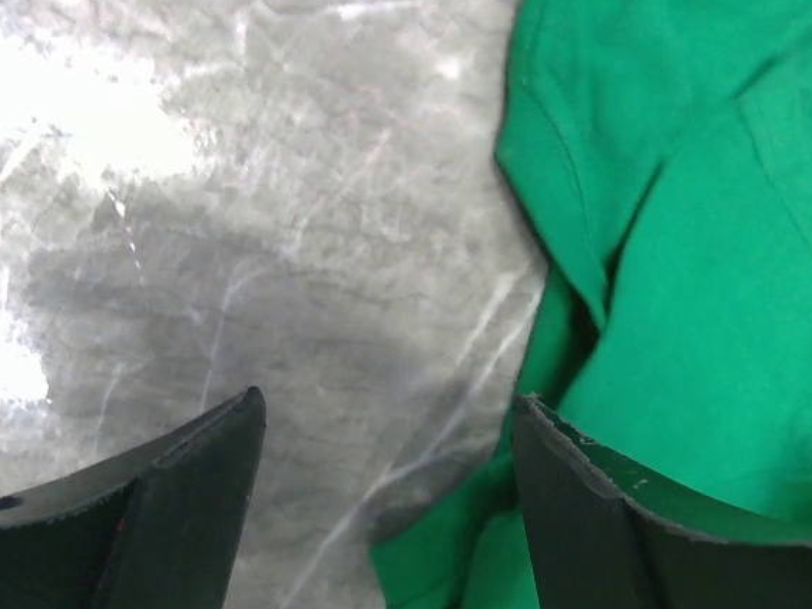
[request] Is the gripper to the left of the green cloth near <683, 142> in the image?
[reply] yes
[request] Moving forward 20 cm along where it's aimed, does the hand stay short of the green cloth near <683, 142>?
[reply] no
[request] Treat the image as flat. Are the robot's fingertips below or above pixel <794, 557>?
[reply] above
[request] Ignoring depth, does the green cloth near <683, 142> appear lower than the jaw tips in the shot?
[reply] no
